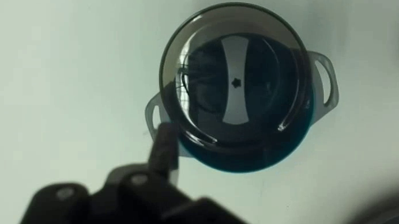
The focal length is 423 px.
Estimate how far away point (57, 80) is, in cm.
39.6
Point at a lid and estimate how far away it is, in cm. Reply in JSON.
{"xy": [236, 83], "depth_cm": 29.7}
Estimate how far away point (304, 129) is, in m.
0.326
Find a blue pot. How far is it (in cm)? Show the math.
Location: (244, 164)
Endpoints: (175, 31), (298, 144)
Span in pixels = √((298 - 175)² + (144 - 31)²) = 167 px
Physical span ≈ 12.9 cm
Distance = focal length × physical span / span in pixels = 423 × 12.9 / 167 = 32.7 cm
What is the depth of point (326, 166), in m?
0.433
